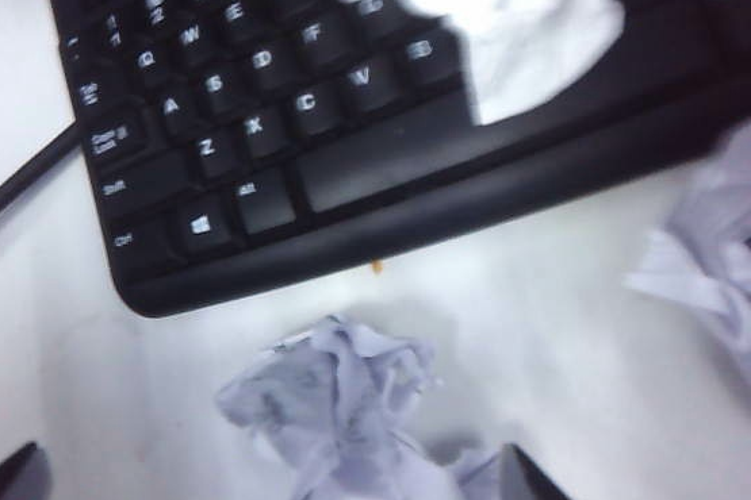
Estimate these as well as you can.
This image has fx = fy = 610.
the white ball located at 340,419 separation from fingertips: 83 millimeters.
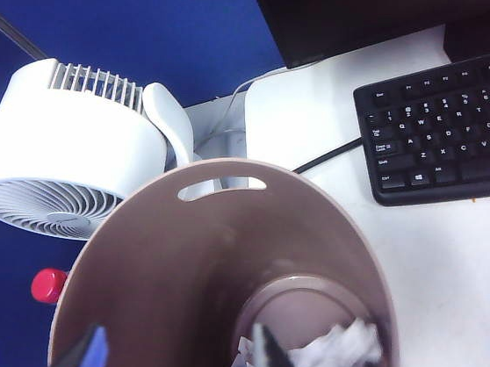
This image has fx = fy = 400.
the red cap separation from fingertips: 340 millimeters.
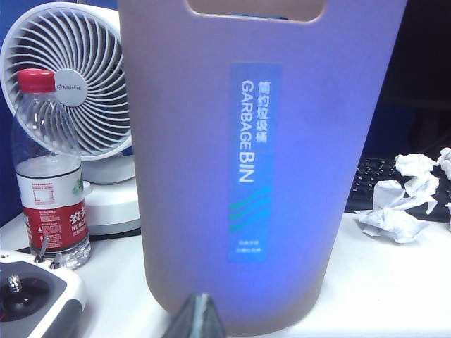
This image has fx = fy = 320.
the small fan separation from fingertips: 377 millimeters.
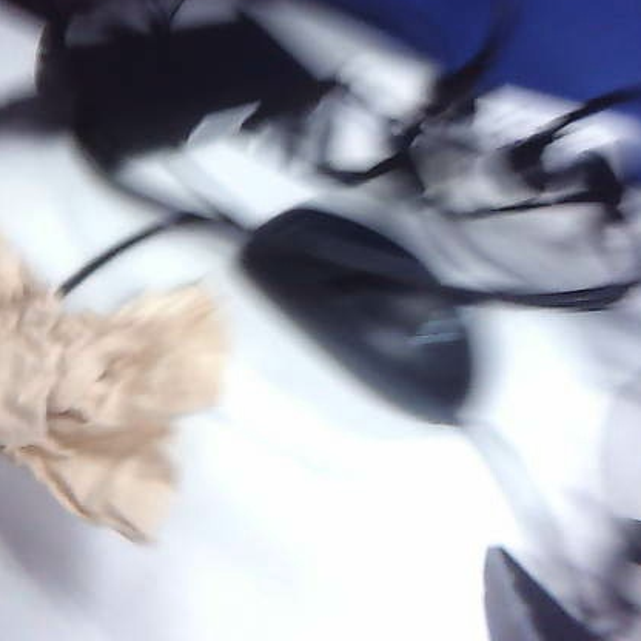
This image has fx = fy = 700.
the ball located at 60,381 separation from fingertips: 125 millimeters.
